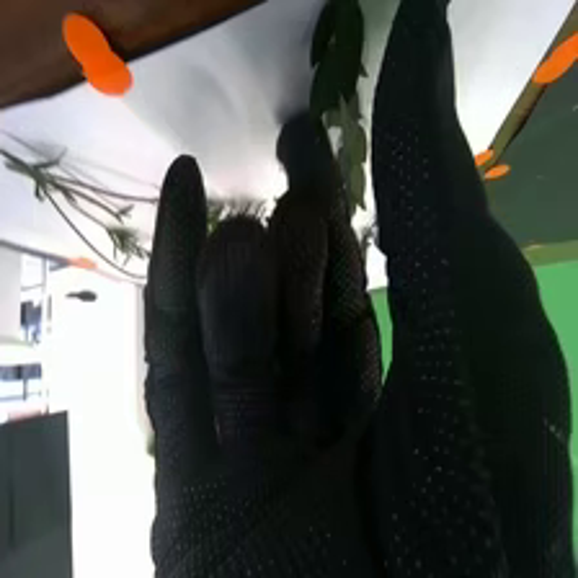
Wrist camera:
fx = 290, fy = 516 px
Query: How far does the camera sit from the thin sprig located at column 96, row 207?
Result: 0.17 metres
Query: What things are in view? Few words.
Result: Black gripper fingers, green sprigs, a white surface, orange spots, green areas
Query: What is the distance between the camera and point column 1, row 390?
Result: 2.90 metres
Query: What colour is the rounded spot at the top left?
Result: The spot is bright orange.
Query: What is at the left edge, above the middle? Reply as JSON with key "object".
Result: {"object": "thin green sprig"}
